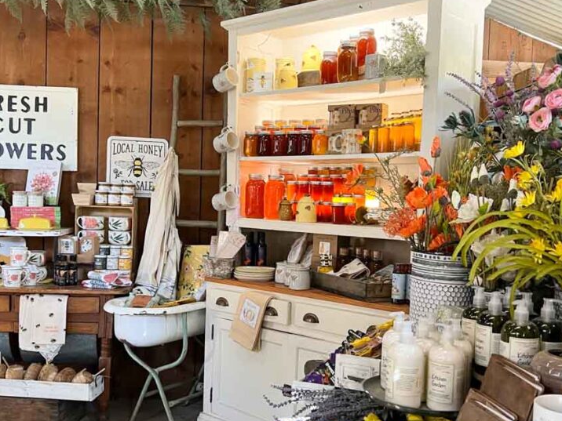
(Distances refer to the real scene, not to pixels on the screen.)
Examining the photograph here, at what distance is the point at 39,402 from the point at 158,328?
0.77 m

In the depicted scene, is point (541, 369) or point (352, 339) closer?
point (541, 369)

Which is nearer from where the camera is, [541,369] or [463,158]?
[541,369]

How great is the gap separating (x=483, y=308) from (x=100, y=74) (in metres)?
3.15

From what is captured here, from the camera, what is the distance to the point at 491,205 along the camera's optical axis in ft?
5.33

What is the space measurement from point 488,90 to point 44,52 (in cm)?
304

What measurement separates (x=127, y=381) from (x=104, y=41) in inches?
84.2

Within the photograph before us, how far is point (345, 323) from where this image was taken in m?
2.79

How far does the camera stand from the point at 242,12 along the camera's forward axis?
3.72 metres

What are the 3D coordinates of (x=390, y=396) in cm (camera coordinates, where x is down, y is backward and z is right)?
(39, -132, 23)

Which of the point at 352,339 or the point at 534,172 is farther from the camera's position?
the point at 352,339

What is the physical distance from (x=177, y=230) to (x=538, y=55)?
4.09 m

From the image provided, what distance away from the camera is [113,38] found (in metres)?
3.98

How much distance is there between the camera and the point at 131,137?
3.97 m

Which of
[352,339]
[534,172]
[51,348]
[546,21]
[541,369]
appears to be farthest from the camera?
[546,21]

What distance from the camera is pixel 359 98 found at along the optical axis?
131 inches

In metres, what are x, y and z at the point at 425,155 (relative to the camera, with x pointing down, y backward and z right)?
(-0.23, -2.71, 0.62)

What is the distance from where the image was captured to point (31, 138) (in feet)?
12.9

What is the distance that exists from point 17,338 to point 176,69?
1.88m

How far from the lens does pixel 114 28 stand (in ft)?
13.0

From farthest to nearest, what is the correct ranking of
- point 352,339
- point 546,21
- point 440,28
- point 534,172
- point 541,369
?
1. point 546,21
2. point 440,28
3. point 352,339
4. point 534,172
5. point 541,369

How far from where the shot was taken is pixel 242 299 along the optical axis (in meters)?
3.17

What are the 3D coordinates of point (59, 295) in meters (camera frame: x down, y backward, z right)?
(0.47, -3.49, -1.22)
